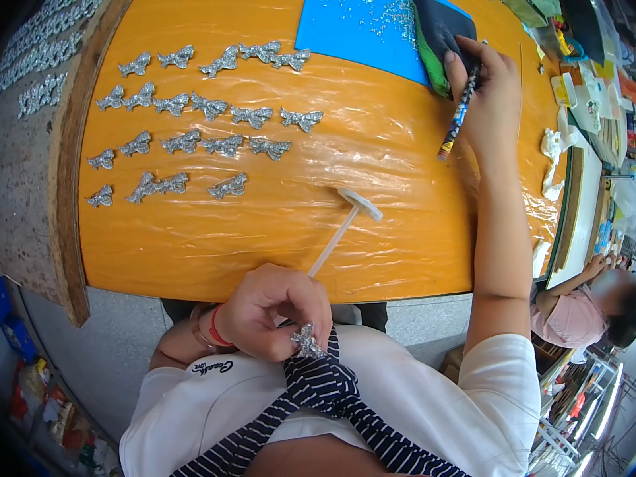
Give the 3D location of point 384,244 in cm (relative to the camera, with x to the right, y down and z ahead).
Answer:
(6.5, 0.6, 23.2)

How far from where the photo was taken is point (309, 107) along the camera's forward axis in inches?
6.97

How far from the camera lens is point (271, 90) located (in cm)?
16.5

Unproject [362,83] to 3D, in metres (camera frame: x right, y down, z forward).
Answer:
(0.036, -0.133, 0.178)

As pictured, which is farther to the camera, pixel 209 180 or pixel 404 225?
pixel 404 225

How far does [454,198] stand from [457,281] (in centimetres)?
11.4

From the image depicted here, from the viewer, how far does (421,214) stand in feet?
0.761

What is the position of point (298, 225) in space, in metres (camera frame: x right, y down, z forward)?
(-0.016, -0.011, 0.205)

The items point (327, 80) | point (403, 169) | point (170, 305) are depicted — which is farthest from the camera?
point (170, 305)

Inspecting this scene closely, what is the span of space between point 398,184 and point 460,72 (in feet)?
0.404

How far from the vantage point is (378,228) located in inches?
8.84

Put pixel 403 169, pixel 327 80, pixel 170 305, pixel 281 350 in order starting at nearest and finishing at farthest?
pixel 281 350 → pixel 327 80 → pixel 403 169 → pixel 170 305

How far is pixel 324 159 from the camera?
192 mm

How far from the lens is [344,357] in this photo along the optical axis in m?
0.205

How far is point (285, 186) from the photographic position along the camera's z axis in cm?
19.3

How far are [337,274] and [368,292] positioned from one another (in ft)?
0.142

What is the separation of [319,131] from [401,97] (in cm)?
8.7

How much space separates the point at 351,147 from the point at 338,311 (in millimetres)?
265

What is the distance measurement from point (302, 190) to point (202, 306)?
16.3cm

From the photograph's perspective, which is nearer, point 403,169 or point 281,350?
point 281,350

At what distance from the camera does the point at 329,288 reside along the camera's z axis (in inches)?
9.16

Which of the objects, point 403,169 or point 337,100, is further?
point 403,169

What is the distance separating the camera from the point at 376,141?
0.197m
